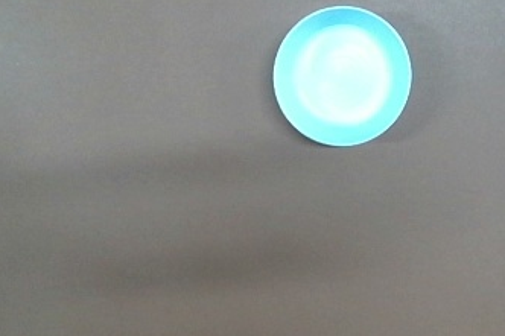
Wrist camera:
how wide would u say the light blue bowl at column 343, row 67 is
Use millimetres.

122 millimetres

